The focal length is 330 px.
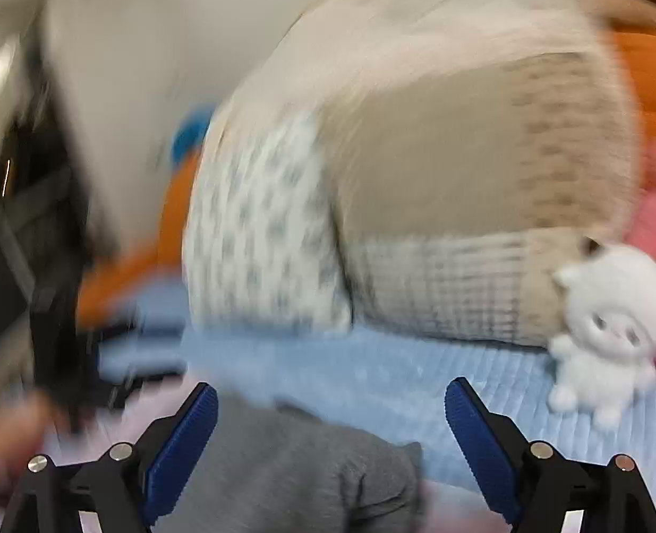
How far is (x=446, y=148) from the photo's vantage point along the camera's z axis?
33.4 centimetres

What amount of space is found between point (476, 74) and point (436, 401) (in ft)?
1.21

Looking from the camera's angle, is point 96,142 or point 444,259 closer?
point 444,259

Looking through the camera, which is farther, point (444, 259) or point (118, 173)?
point (118, 173)

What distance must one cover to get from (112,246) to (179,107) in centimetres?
77.1

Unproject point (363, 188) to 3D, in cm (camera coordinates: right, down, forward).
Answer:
(4.4, -9.9, 40.0)

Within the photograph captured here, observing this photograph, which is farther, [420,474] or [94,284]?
[94,284]

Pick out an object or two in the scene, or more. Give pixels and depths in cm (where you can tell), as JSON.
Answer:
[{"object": "light blue sheet", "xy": [386, 366], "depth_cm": 38.6}, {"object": "grey garment", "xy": [291, 499]}, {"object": "white plush toy", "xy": [610, 334], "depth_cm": 20.9}]

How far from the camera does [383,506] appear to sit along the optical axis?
0.20 meters

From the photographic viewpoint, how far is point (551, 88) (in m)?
0.25

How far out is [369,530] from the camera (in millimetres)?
187

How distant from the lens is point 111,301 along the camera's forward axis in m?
1.07

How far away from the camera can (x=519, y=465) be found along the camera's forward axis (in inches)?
2.39

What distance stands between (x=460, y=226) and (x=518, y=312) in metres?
0.11

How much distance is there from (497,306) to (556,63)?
29.4 cm

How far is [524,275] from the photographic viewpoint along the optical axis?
29.5cm

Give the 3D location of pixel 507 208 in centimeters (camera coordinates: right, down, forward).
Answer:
(18.8, -6.5, 30.4)

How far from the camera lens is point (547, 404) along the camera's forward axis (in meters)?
0.25
